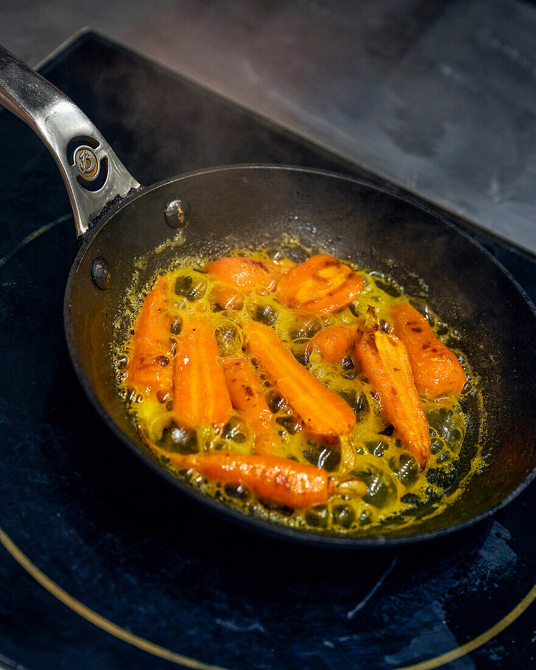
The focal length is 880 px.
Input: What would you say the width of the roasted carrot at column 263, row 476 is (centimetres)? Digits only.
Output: 2.1
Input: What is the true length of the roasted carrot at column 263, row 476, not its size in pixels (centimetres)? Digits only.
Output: 8.5
